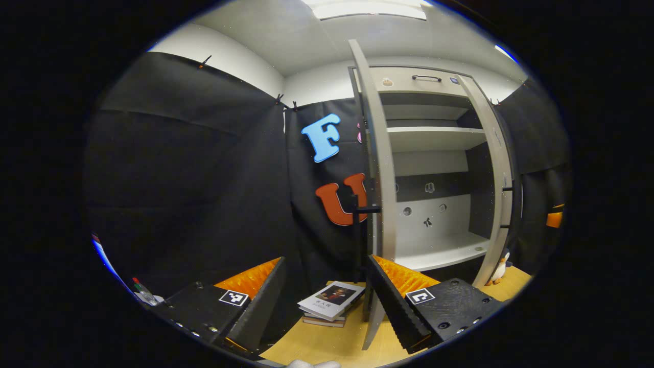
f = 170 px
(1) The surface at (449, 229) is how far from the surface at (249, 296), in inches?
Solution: 30.7
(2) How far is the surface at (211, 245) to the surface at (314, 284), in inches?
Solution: 36.7
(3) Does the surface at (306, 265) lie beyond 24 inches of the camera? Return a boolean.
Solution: True
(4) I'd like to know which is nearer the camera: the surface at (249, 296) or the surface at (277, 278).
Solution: surface at (249, 296)
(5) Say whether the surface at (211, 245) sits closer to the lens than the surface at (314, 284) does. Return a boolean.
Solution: True
